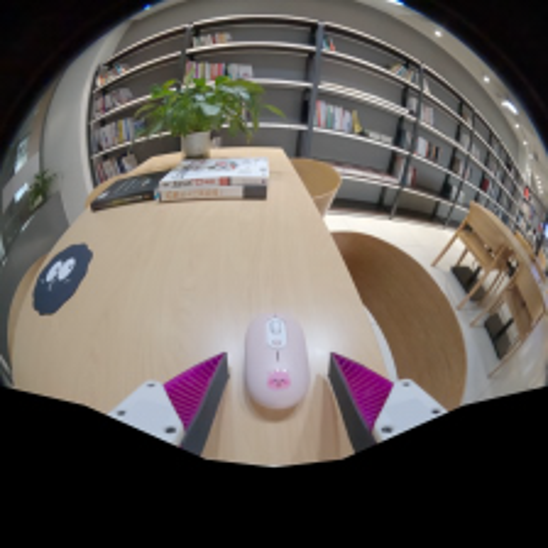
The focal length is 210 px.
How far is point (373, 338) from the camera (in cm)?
23.3
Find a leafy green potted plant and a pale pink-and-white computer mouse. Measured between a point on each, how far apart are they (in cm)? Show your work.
Leafy green potted plant: pixel (194, 108), depth ≈ 41.5 cm
Pale pink-and-white computer mouse: pixel (277, 358), depth ≈ 17.2 cm
Gap in the image plane ≈ 56.0 cm
Depth gap = 41.5 − 17.2 = 24.3 cm
Straight-line distance = √(gap in the image plane² + depth gap²) = √(56.0² + 24.3²) = 61.0 cm
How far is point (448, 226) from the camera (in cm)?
231.6
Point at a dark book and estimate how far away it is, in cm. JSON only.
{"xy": [138, 189], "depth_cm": 45.1}
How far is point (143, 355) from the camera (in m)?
0.191
